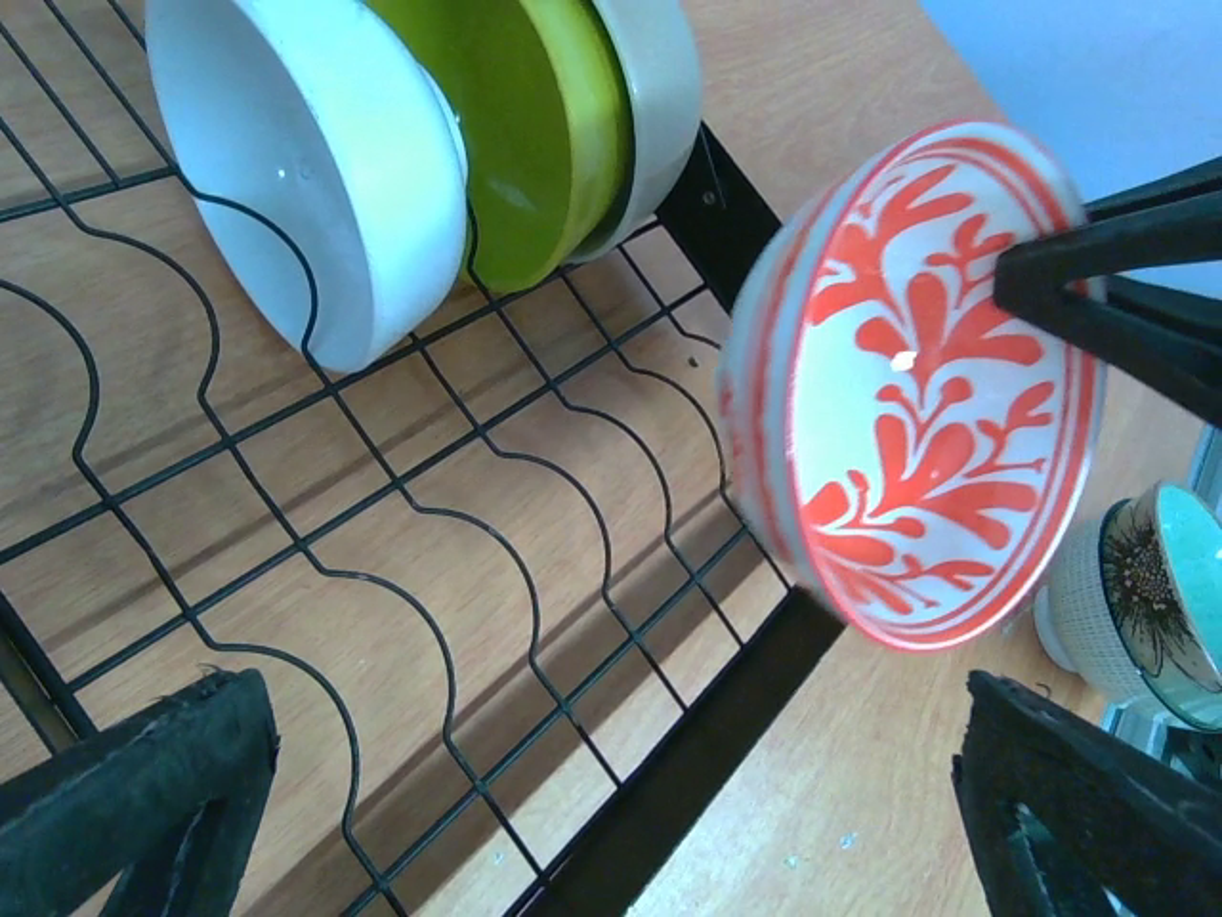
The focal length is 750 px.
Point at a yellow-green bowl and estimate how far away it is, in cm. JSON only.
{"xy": [527, 75], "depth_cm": 21.9}
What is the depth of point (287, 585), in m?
0.237
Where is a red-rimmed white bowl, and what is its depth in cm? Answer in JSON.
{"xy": [913, 425], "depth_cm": 20.9}
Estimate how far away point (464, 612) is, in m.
0.260
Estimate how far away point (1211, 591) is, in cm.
33.1
